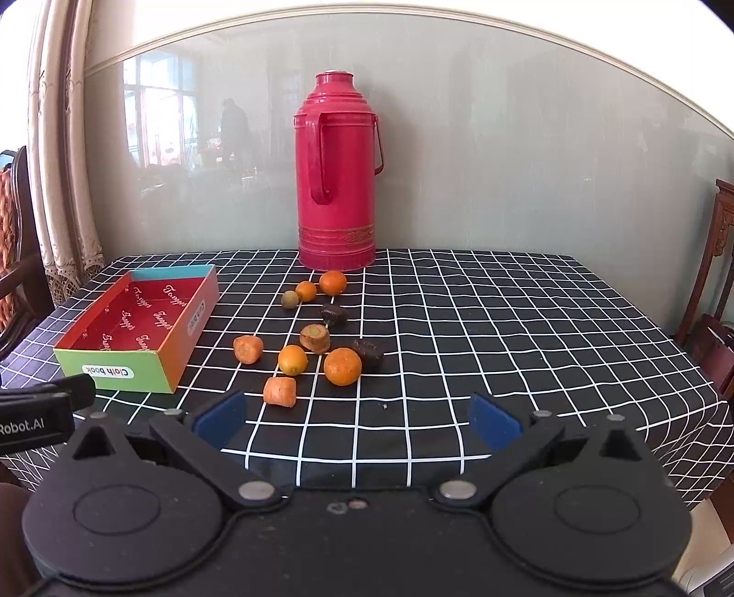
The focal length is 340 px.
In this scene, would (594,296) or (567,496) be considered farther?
(594,296)

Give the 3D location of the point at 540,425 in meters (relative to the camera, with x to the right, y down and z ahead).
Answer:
(0.048, 0.030, 0.077)

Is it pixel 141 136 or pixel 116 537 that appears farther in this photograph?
pixel 141 136

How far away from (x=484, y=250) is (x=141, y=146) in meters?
0.842

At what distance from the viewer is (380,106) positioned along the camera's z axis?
593 millimetres

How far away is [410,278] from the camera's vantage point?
577mm

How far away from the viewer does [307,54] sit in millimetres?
541

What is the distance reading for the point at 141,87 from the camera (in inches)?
21.64

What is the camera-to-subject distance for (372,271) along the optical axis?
605 mm

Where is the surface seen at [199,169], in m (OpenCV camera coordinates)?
(-0.351, -0.317, 0.652)

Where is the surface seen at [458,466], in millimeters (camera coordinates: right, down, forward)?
(82, 126, 252)

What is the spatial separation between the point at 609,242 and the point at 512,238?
11.83 inches

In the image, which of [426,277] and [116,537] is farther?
[426,277]

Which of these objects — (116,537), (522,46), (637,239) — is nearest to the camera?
(116,537)

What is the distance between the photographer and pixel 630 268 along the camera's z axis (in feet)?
2.374

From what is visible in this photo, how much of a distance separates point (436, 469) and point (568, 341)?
0.281 m

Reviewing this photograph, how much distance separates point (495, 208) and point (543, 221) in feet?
0.421

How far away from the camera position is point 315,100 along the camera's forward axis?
1.577 feet

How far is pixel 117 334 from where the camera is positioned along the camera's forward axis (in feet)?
1.338

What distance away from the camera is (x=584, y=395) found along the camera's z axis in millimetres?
308

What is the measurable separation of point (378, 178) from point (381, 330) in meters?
0.374

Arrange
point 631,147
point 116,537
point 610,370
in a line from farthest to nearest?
1. point 631,147
2. point 610,370
3. point 116,537

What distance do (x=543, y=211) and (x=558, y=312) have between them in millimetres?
328
